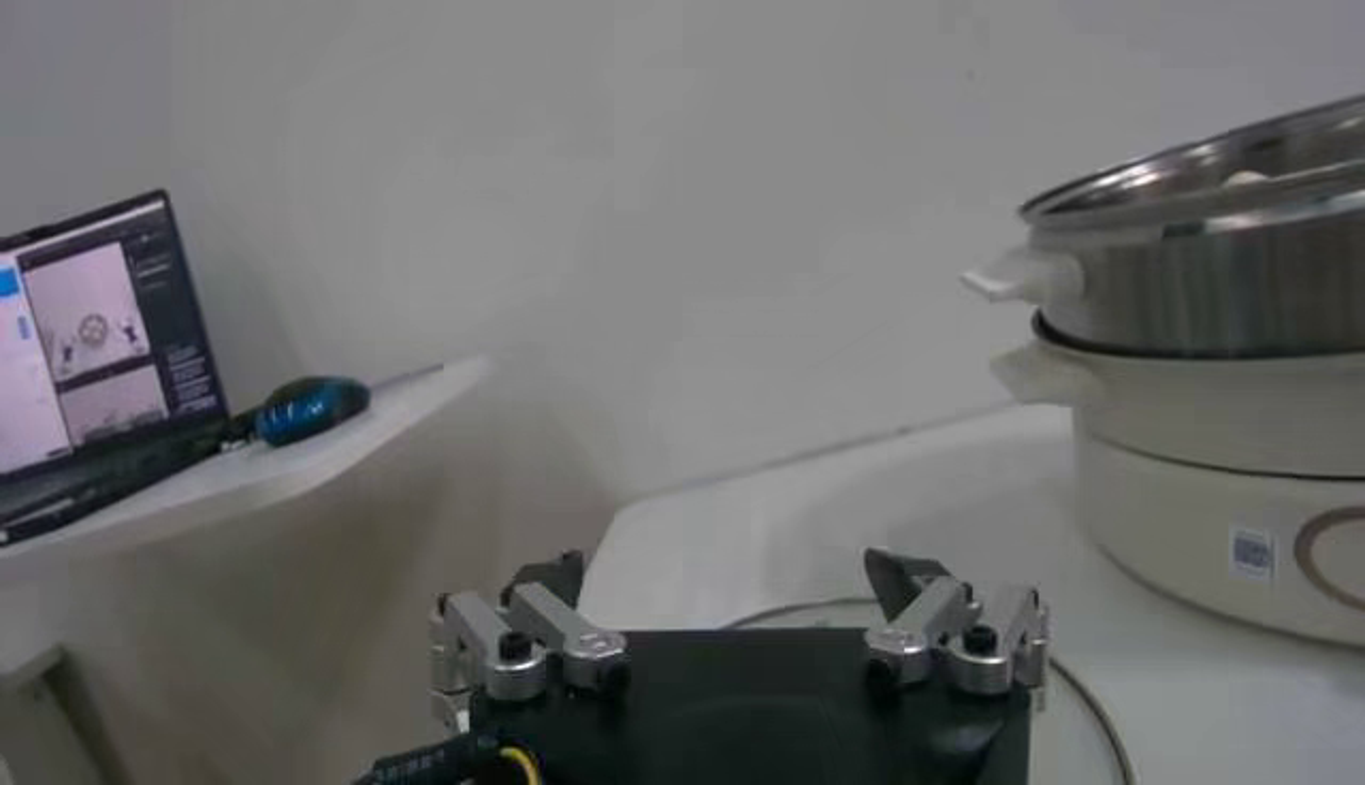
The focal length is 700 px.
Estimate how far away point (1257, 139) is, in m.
0.457
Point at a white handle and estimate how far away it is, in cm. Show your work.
Position in the image: (1035, 276)
Edges: (974, 269), (1082, 280)
Apparent span = √((1082 - 974)² + (280 - 269)²) = 109 px
True span ≈ 6.2 cm
Depth = focal length × true span / apparent span = 700 × 6.2 / 109 = 39.8 cm
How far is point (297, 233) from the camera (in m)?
0.751
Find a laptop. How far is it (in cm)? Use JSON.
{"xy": [111, 391], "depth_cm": 71.1}
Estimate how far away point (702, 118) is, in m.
0.678
